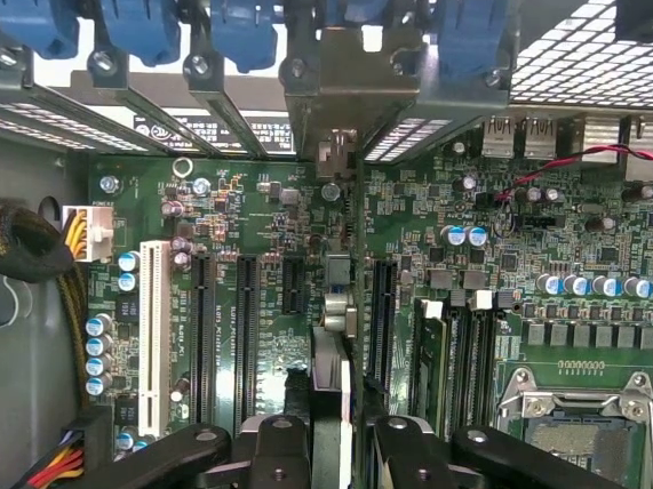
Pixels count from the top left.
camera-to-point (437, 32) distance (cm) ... 8.5
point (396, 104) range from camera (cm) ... 10.4
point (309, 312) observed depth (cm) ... 20.7
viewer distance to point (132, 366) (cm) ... 20.4
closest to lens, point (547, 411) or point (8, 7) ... point (8, 7)
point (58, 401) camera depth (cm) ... 19.1
